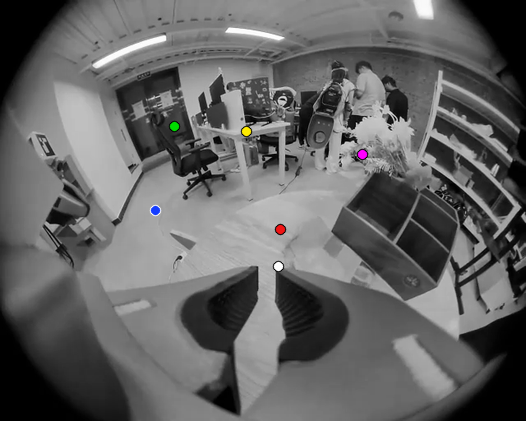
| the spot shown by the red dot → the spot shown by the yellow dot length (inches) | 38.5 |
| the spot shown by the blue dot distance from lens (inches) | 56.7 |
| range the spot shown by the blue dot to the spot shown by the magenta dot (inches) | 85.7 |
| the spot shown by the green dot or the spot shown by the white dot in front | spot shown by the white dot |
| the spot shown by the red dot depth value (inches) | 9.9 |
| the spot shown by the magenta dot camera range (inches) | 7.9 |
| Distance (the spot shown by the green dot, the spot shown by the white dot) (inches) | 183.6 |
